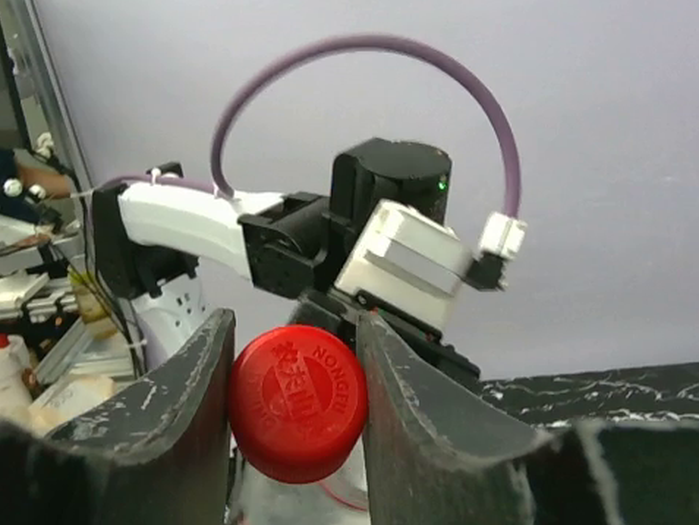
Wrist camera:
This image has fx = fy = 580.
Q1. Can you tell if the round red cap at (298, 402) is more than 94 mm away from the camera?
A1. Yes.

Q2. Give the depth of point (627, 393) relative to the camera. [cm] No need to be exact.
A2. 84 cm.

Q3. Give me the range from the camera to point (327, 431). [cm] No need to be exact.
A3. 12 cm.

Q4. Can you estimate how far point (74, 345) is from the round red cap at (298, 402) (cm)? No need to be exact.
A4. 120 cm.

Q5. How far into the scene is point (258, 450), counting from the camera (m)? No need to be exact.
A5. 0.11 m.

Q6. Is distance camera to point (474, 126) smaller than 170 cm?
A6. Yes.

